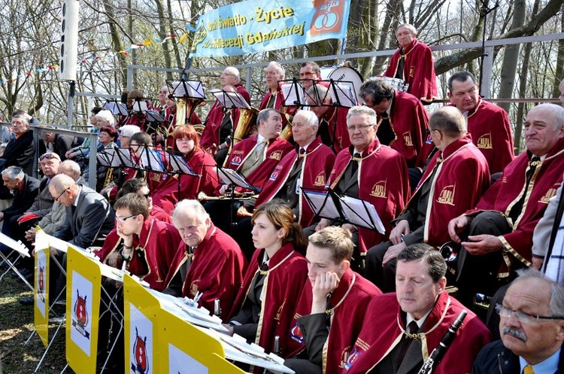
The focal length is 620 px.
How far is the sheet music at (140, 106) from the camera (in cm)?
1209.4
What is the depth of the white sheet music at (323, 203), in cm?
498.8
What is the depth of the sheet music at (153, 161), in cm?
764.5
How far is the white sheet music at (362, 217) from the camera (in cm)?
460.9
